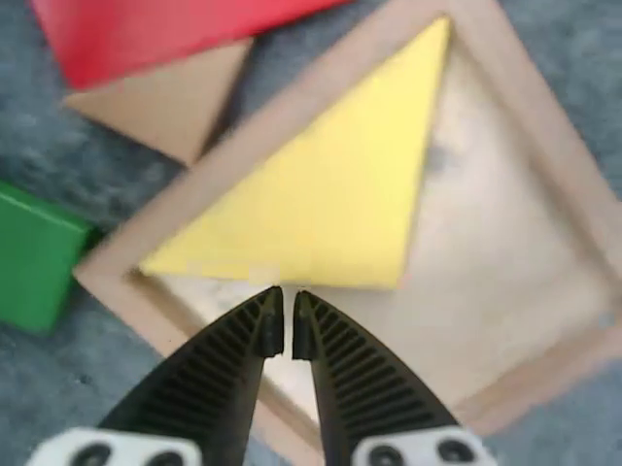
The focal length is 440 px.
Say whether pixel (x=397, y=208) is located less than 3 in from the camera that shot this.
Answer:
No.
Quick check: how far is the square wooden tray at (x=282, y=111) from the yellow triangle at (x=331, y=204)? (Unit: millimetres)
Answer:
28
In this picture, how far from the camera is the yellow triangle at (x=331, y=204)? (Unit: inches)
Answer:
4.8
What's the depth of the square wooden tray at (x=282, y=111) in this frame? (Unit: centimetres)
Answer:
11.4
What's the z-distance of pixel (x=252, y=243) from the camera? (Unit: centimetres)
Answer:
12.4
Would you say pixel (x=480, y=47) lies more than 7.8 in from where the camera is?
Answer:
No.
